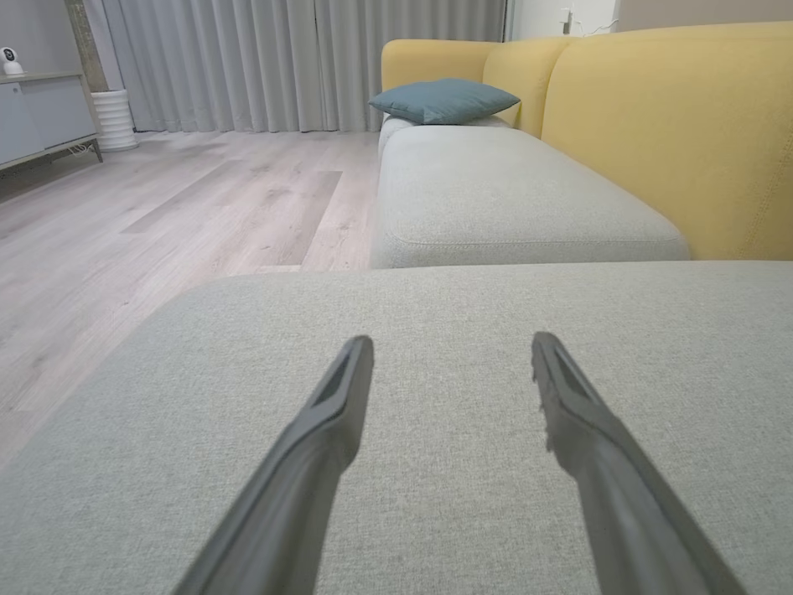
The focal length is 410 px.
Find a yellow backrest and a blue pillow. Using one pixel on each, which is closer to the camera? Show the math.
Yellow backrest: pixel (764, 124), depth ≈ 61.4 cm
Blue pillow: pixel (452, 101), depth ≈ 161.5 cm
Comparison: 61.4 < 161.5
Answer: yellow backrest
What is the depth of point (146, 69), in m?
3.090
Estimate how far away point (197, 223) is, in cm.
159.5
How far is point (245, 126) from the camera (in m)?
3.389
